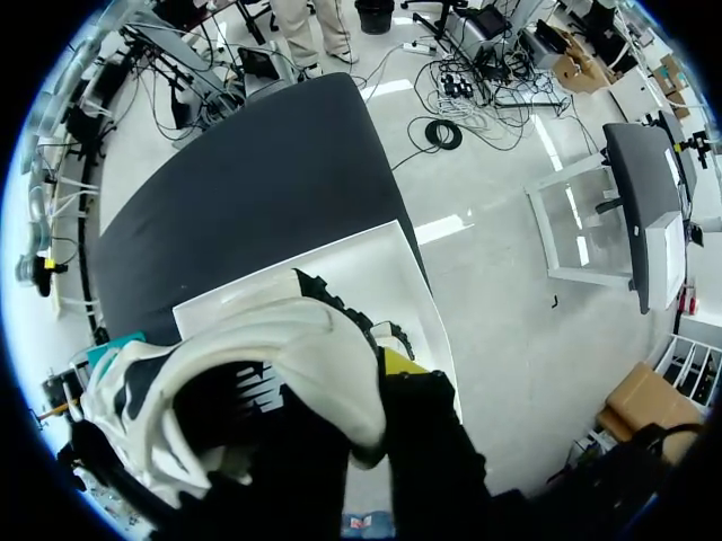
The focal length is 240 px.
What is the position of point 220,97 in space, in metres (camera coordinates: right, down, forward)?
(-0.811, -0.905, 0.866)

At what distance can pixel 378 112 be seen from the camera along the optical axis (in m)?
1.142

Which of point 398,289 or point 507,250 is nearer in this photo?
point 398,289

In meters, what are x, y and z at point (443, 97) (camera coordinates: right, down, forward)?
(0.441, -0.977, 1.103)

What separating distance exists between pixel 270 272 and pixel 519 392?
1.671m

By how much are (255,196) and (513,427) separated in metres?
2.012

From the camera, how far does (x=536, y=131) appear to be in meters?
1.090

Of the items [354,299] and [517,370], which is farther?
[517,370]

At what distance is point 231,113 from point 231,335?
148.5cm

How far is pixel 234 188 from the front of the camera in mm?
415

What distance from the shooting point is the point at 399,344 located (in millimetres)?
344

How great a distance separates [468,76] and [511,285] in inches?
52.93

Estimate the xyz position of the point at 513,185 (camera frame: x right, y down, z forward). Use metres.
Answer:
(0.827, -0.444, 1.125)

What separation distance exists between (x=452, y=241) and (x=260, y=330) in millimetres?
1183

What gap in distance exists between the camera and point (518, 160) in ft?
3.656

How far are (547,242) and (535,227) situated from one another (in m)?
0.120

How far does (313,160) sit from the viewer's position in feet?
1.333

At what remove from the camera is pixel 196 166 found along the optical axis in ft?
1.370

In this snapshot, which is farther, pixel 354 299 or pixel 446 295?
pixel 446 295

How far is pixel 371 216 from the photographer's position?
40.5 centimetres

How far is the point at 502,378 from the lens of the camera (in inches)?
46.02
